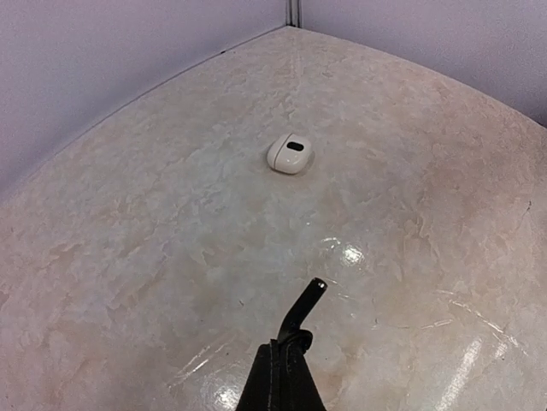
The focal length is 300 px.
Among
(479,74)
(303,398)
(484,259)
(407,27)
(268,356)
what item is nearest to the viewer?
(303,398)

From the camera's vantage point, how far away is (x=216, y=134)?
392mm

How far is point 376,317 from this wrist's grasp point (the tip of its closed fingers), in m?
0.165

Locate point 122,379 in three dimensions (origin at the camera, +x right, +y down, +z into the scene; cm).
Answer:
(-12.9, 14.7, 20.5)

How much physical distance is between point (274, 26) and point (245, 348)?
744 mm

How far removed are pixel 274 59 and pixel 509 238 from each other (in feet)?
1.604

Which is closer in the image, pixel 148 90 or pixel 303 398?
pixel 303 398

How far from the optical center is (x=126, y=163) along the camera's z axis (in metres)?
0.372

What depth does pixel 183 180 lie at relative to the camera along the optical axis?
342mm

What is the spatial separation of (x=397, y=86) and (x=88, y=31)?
52.5cm

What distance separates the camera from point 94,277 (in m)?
0.267

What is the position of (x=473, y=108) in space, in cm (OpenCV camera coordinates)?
(33.4, -16.4, 41.2)

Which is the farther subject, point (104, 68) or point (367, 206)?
point (104, 68)

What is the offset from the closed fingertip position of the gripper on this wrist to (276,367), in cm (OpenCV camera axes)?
(-0.1, -0.5, -1.6)

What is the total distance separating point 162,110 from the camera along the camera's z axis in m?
0.448

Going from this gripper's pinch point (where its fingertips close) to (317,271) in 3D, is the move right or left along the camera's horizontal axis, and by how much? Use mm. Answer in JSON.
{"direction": "right", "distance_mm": 37}

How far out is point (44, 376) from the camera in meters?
0.199

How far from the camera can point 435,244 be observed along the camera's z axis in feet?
0.873

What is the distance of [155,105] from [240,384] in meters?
0.432

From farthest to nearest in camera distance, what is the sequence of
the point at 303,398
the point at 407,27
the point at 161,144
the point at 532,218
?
the point at 407,27 > the point at 161,144 > the point at 532,218 > the point at 303,398

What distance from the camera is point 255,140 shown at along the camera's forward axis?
37.7 centimetres

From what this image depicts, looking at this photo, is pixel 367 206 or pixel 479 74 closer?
pixel 367 206

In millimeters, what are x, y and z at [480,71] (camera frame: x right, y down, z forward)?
(430, -281, 484)

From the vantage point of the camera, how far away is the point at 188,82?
498 mm

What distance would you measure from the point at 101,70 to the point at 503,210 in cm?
63.8

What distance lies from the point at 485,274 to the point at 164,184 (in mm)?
362

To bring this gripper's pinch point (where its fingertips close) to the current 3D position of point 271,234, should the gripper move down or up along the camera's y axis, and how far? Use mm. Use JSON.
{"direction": "up", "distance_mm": 24}
